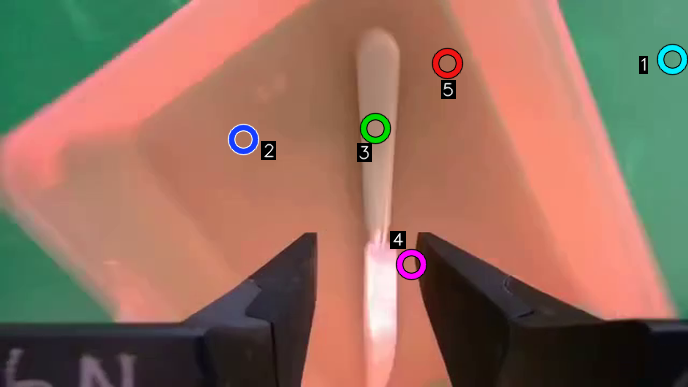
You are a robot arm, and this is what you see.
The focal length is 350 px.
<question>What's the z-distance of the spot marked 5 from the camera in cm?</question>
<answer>approximately 17.3 centimetres</answer>
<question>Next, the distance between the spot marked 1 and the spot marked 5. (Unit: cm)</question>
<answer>approximately 11.1 centimetres</answer>
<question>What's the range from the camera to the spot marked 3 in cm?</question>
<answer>approximately 17.8 centimetres</answer>
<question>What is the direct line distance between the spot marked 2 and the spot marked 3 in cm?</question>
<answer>approximately 6.9 centimetres</answer>
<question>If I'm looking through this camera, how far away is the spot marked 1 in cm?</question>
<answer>approximately 17.2 centimetres</answer>
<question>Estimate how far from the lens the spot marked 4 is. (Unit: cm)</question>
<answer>approximately 20.8 centimetres</answer>
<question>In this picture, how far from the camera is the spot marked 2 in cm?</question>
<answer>approximately 18.5 centimetres</answer>
